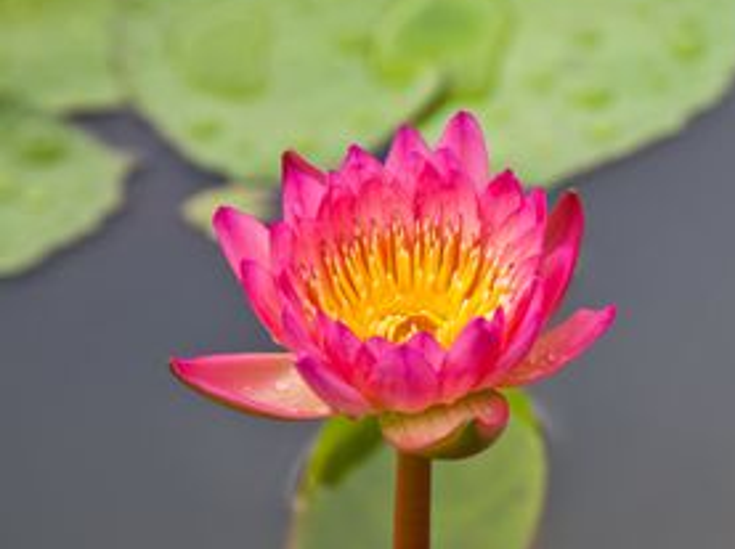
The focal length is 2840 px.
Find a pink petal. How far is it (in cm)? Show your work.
Location: (253, 385)
Endpoints: (171, 364), (333, 409)
Apparent span = √((333 − 171)² + (409 − 364)²) = 168 px
Actual span ≈ 4.0 cm
Depth = focal length × actual span ÷ apparent span = 2840 × 4.0 ÷ 168 = 67.6 cm
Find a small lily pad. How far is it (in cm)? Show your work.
Location: (229, 197)
Endpoints: (181, 210), (274, 194)
Apparent span = √((274 − 181)² + (210 − 194)²) = 94 px
Actual span ≈ 3.1 cm
Depth = focal length × actual span ÷ apparent span = 2840 × 3.1 ÷ 94 = 93.7 cm
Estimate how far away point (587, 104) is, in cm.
96.2
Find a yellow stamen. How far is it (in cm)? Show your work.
Location: (407, 282)
Endpoints: (309, 285), (510, 282)
Apparent span = √((510 − 309)² + (285 − 282)²) = 201 px
Actual span ≈ 4.8 cm
Depth = focal length × actual span ÷ apparent span = 2840 × 4.8 ÷ 201 = 67.8 cm
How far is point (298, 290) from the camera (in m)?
0.67
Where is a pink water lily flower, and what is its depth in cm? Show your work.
Location: (404, 295)
Endpoints: (171, 364), (574, 258)
Apparent span = √((574 − 171)² + (364 − 258)²) = 417 px
Actual span ≈ 10.0 cm
Depth = focal length × actual span ÷ apparent span = 2840 × 10.0 ÷ 417 = 68.1 cm
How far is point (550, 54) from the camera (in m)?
0.98
